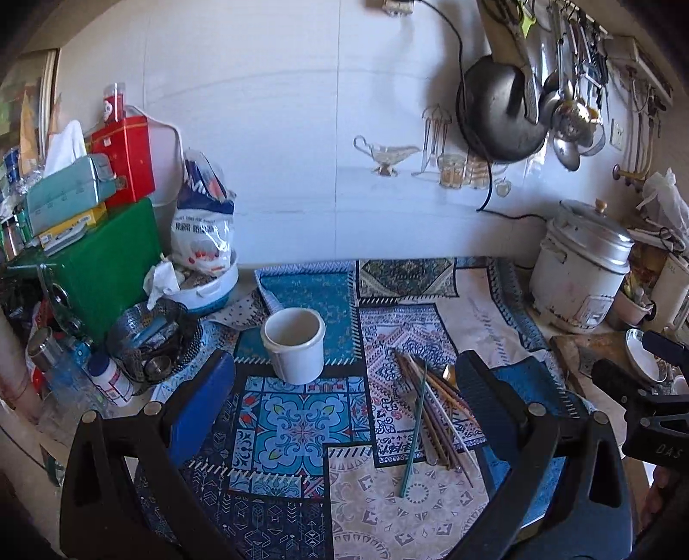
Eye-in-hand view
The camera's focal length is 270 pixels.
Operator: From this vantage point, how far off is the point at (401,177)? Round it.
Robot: 50 cm
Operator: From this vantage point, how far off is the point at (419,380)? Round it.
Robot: 39 cm
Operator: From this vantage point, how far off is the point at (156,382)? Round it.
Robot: 32 cm
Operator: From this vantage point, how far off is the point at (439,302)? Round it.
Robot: 57 cm
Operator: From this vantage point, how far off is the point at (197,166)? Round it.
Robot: 38 cm
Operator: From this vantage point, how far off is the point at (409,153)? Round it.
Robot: 48 cm
